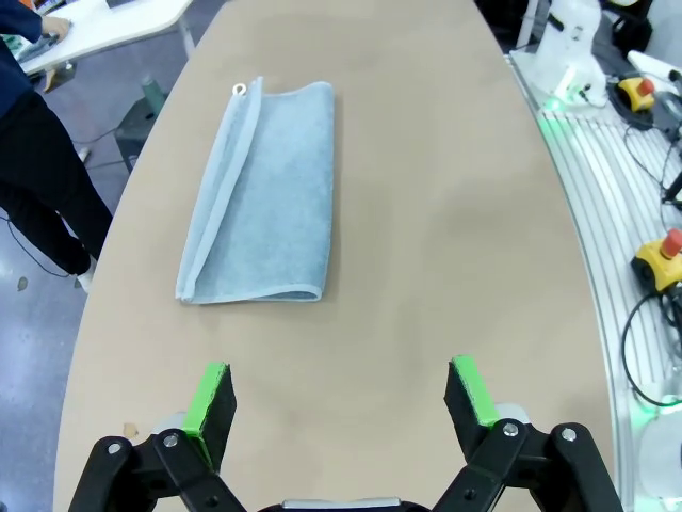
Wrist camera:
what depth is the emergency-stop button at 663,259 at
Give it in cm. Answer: 47.6 cm
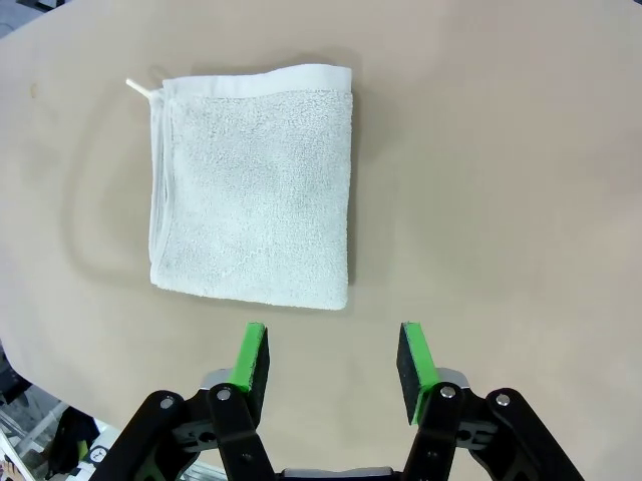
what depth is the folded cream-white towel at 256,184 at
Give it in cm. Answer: 28.2 cm
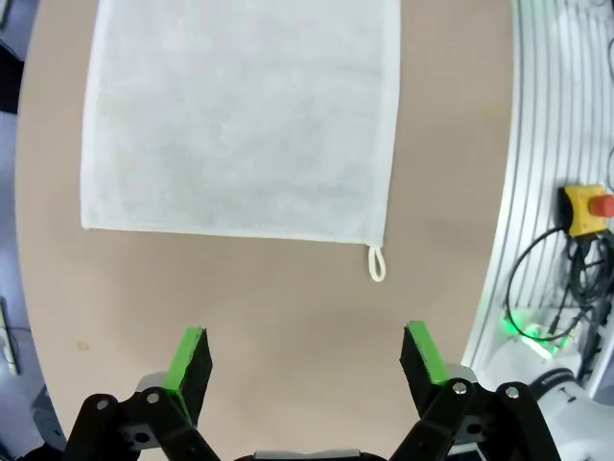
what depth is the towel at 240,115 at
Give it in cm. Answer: 32.6 cm
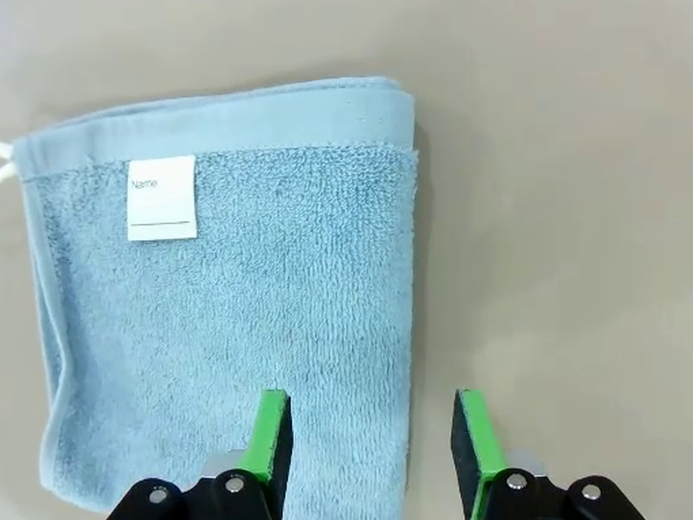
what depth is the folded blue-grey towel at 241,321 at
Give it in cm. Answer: 18.5 cm
